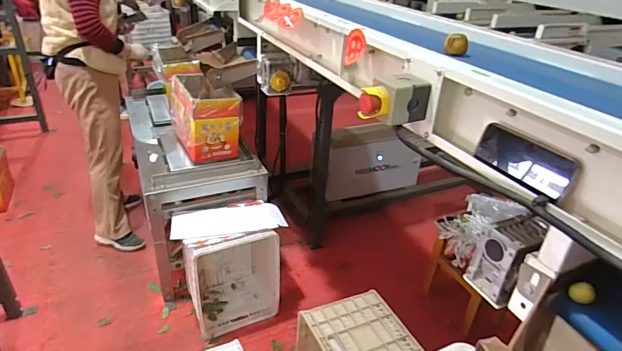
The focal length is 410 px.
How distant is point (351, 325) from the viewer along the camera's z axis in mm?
1308

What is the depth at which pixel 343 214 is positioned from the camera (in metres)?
2.471

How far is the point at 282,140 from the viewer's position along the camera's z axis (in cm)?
237.8

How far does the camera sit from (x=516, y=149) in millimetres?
670

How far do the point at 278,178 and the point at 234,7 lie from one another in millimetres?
1108

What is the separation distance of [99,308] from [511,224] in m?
1.847

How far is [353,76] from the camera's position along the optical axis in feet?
3.508

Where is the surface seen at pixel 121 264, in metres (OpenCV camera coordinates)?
(-0.977, 0.457, 2.117)

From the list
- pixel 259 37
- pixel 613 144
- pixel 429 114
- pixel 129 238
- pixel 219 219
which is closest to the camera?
pixel 613 144

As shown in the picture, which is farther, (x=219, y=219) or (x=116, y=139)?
(x=116, y=139)

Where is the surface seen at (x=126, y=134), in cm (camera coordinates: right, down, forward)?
(-109.0, -24.0, 242.6)

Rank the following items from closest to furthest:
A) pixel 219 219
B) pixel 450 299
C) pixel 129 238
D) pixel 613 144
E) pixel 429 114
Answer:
pixel 613 144
pixel 429 114
pixel 219 219
pixel 450 299
pixel 129 238

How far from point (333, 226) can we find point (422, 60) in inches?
69.08

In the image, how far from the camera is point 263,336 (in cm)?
184.4

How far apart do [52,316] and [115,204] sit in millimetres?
567

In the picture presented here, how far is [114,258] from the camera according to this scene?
213.5 centimetres

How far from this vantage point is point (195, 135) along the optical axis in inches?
64.65

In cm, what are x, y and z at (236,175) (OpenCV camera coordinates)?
(-32.7, -0.2, 180.1)

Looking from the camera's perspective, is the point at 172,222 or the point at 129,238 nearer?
the point at 172,222

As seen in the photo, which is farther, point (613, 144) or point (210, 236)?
point (210, 236)

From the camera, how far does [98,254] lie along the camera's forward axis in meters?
2.153

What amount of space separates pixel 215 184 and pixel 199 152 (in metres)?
0.221

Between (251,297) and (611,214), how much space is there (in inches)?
65.92
